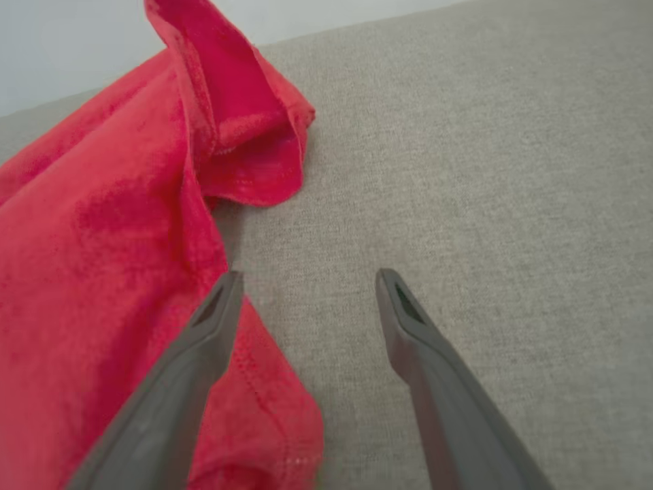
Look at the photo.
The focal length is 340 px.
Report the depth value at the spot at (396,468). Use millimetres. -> 108 mm
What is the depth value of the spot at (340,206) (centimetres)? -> 16.8 cm
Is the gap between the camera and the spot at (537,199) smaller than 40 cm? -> Yes
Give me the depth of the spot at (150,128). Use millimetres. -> 155 mm
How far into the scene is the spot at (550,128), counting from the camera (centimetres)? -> 17.6 cm
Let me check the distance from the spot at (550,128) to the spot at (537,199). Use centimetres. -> 5.0 cm
